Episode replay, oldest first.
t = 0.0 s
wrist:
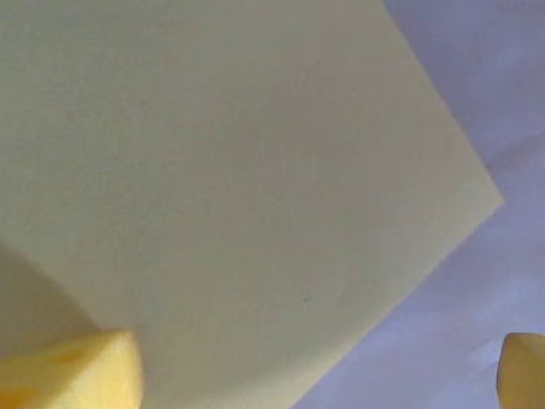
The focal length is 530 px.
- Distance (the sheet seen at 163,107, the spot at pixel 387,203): 4.8 cm
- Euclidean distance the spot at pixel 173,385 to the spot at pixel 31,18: 6.8 cm
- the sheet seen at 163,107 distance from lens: 9.0 cm
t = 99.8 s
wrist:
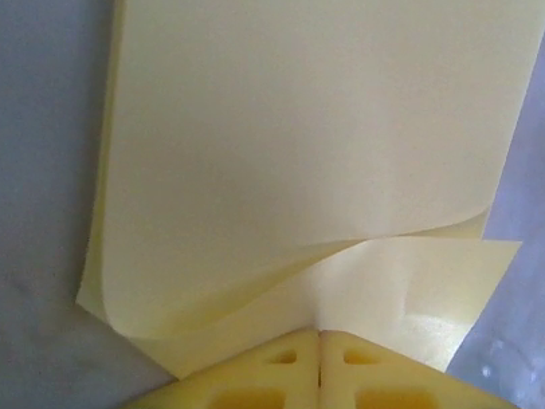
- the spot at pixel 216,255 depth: 7.2 cm
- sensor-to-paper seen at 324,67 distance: 7.1 cm
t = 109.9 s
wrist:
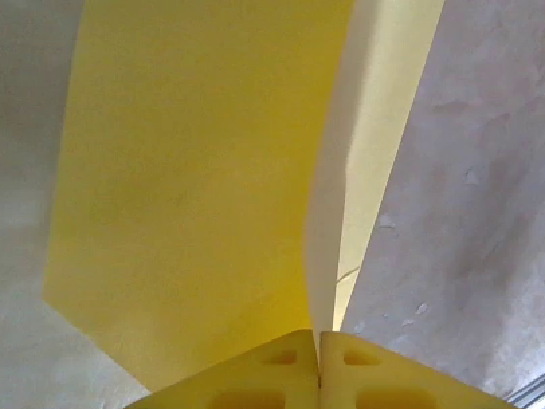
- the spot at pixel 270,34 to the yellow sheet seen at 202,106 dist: 2.2 cm
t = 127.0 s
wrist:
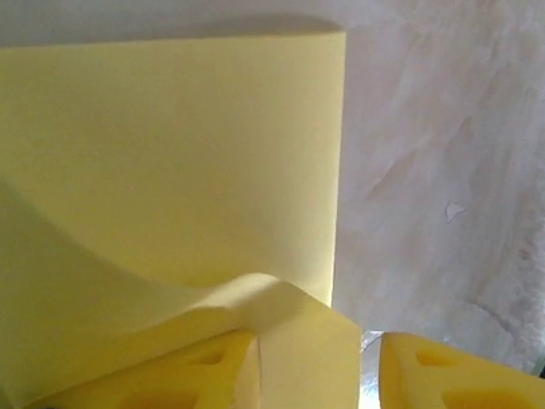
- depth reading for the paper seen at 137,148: 7.2 cm
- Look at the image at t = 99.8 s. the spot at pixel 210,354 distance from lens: 7.8 cm
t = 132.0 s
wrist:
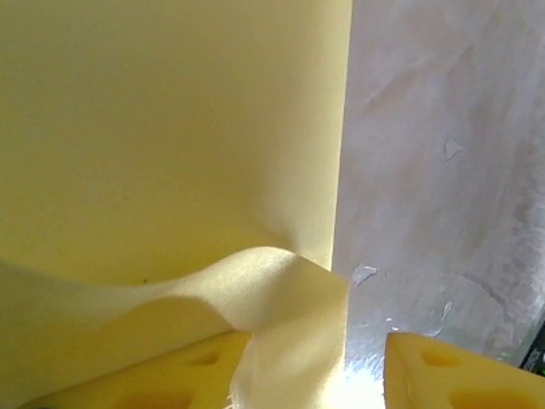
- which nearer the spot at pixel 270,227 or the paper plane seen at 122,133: the paper plane seen at 122,133
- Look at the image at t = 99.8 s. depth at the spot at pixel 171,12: 5.4 cm
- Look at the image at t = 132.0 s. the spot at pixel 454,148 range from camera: 16.0 cm
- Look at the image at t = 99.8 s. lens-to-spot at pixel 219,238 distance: 7.1 cm
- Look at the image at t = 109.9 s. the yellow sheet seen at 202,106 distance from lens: 11.3 cm
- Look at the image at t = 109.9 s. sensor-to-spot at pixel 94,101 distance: 10.2 cm
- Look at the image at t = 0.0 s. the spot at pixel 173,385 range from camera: 10.3 cm
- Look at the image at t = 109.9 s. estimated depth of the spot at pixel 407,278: 22.7 cm
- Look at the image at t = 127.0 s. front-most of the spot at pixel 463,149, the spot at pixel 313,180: the spot at pixel 313,180
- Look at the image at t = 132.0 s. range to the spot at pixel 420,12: 11.9 cm
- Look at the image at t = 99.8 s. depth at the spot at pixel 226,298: 7.7 cm
